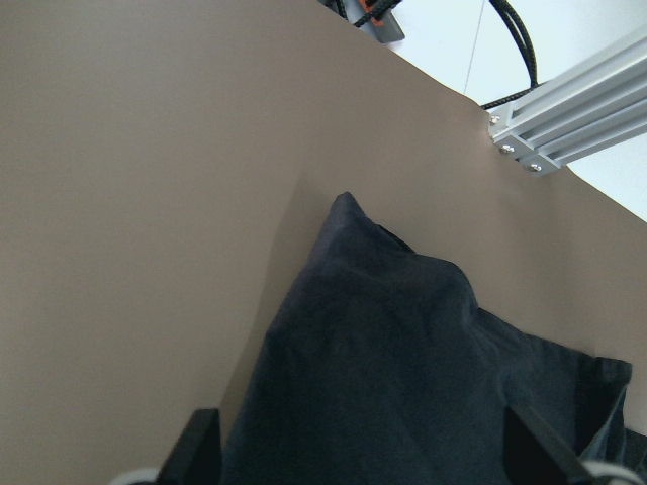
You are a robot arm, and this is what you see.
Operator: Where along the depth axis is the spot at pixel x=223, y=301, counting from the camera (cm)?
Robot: 25.8
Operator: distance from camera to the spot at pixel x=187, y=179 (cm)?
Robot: 26.2
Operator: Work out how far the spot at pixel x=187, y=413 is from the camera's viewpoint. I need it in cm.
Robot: 23.6
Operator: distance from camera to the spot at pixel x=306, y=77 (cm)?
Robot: 30.9
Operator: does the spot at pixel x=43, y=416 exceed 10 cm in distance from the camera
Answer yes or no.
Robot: yes
